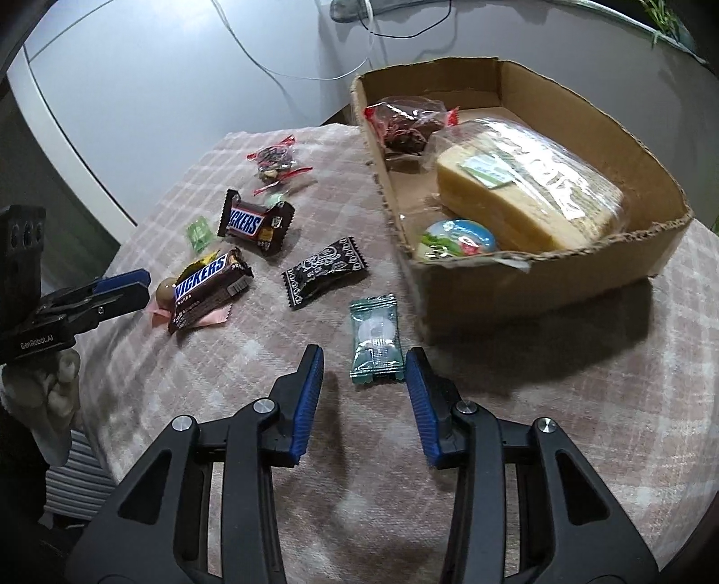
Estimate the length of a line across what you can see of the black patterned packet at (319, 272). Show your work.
True size ~ 5.0 cm
Endpoints: (286, 291), (359, 251)
Apparent size = sqrt((359 - 286)**2 + (291 - 251)**2) = 83 px
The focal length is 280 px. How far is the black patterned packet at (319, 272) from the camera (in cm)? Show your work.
Depth = focal length * true size / apparent size = 280 * 5.0 / 83 = 16.9 cm
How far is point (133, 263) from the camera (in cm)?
25.4
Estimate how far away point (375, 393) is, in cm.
12.1
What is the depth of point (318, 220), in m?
0.198
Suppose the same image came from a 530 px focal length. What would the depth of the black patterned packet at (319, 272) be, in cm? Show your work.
Depth = focal length * true size / apparent size = 530 * 5.0 / 83 = 31.9 cm
